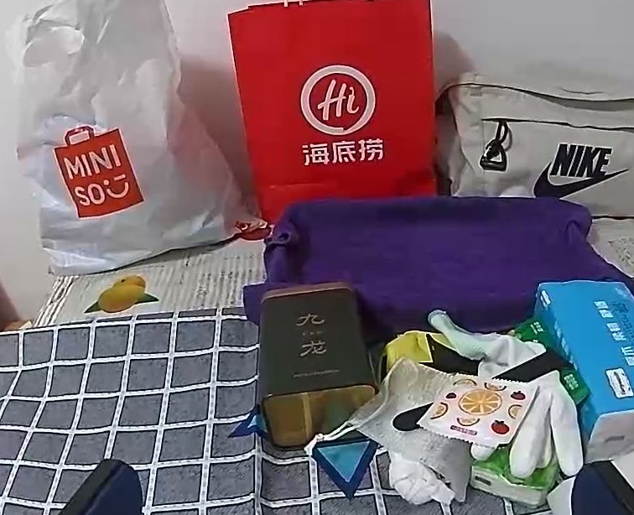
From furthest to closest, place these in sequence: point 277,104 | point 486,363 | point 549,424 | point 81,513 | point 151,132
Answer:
point 277,104 → point 151,132 → point 486,363 → point 549,424 → point 81,513

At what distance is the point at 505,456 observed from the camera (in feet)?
0.98

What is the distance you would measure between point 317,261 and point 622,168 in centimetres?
42.8

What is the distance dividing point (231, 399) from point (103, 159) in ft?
0.97

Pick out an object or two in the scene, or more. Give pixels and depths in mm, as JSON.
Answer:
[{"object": "white Miniso bag", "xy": [107, 130], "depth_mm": 502}, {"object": "dark tin", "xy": [313, 365], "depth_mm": 355}, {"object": "grey Nike bag", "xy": [560, 147], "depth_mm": 594}, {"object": "fruit-print sachet", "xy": [476, 411], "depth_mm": 319}, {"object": "green packet", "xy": [511, 486], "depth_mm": 290}, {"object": "blue tissue pack", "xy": [615, 365], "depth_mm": 323}]

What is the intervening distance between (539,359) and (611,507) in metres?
0.30

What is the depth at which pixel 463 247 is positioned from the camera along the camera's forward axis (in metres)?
0.57

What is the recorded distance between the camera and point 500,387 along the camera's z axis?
0.34m

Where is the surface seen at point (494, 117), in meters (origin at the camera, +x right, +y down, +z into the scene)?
(0.219, -0.182, 0.607)

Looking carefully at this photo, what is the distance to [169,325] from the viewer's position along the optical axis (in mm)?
479

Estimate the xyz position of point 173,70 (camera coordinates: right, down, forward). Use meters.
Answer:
(-0.158, -0.206, 0.524)

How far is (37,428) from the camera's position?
394 millimetres

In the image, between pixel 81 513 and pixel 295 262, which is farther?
pixel 295 262

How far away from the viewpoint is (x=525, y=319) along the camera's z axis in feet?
1.45

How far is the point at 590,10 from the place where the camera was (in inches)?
25.93

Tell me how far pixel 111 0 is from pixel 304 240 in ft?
1.15

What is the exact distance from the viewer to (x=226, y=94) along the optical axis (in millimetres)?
715

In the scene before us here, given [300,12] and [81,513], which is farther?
[300,12]
